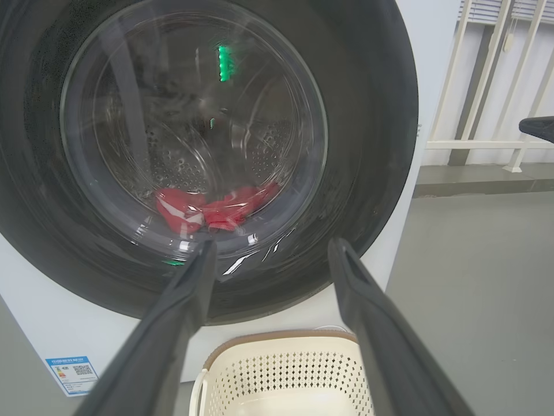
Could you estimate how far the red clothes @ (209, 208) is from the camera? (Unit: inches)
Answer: The estimated depth of the red clothes @ (209, 208) from the camera is 17.6 in.
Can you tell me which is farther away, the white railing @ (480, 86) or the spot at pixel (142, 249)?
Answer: Between the white railing @ (480, 86) and the spot at pixel (142, 249), the one lying at greater depth is the white railing @ (480, 86).
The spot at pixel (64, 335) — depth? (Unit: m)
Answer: In this image, the depth of the spot at pixel (64, 335) is roughly 0.418 m.
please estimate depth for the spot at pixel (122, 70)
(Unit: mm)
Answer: Along the camera's viewing axis, the spot at pixel (122, 70) is 289 mm out.
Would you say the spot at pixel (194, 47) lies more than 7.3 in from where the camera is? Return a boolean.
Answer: True
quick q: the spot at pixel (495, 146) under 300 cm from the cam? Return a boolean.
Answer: True
